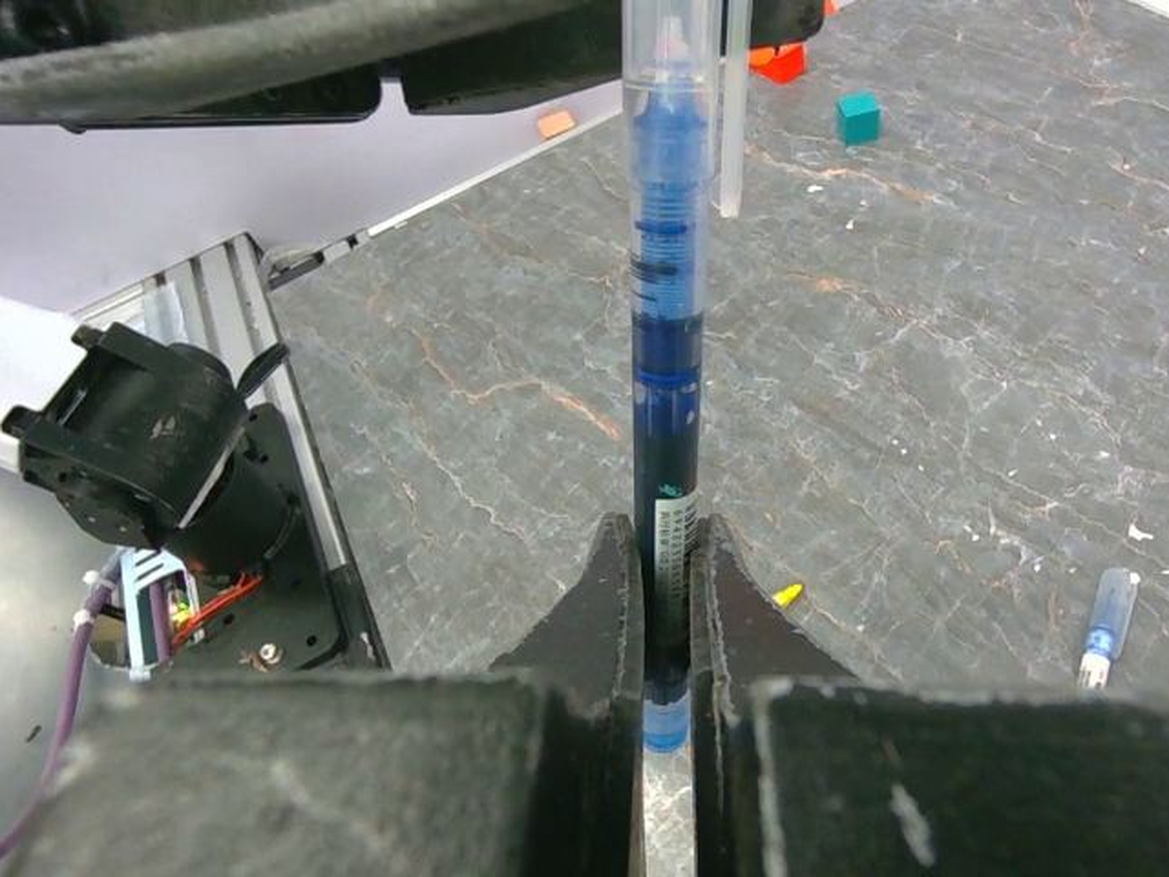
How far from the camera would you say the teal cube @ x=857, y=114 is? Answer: Approx. 56.0 centimeters.
